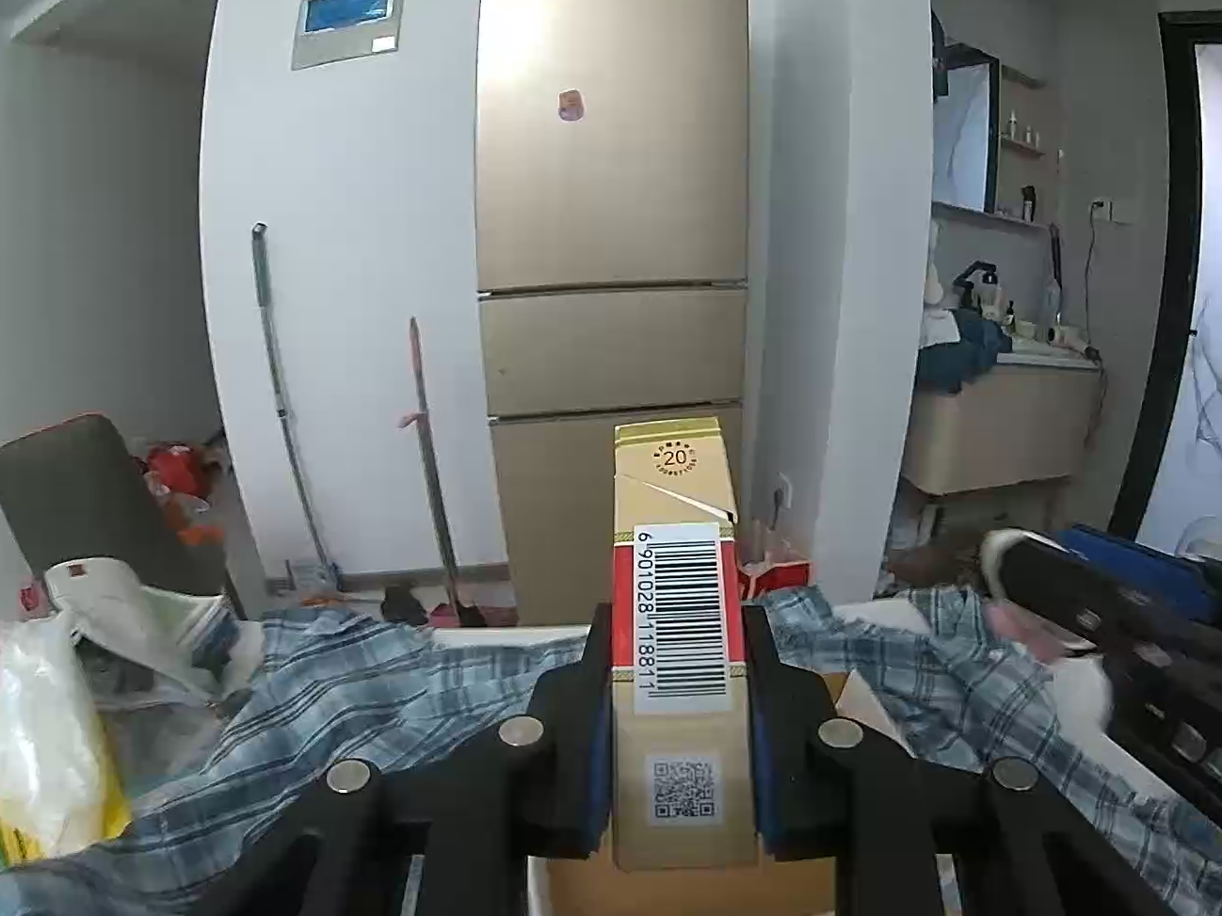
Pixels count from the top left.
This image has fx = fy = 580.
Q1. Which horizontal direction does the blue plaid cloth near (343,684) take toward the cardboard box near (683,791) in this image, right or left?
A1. Right.

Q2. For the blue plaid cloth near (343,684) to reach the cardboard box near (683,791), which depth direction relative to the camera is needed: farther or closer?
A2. Closer.

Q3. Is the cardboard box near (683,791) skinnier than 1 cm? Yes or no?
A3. No.

